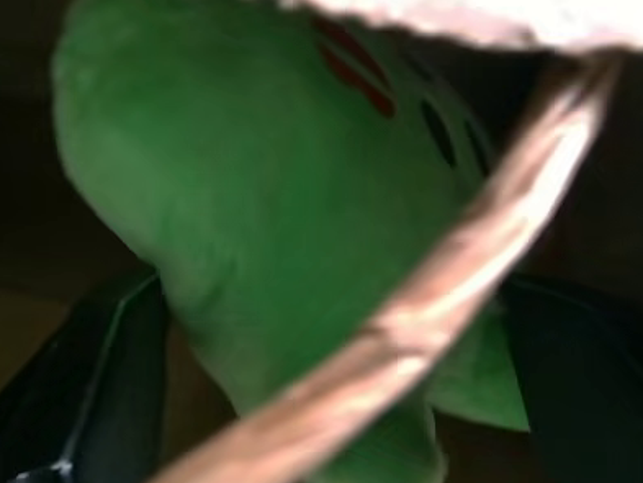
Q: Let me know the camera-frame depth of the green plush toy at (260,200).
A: 0.088 metres.
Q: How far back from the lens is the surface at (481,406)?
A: 0.106 metres.
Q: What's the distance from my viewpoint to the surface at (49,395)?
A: 0.067 metres.
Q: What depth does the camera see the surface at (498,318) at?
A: 0.097 metres.
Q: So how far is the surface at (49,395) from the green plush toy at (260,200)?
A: 0.037 metres.
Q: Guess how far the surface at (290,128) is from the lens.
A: 0.090 metres.
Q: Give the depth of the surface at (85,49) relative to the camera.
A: 0.085 metres.
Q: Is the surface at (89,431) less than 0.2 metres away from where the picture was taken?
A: Yep.
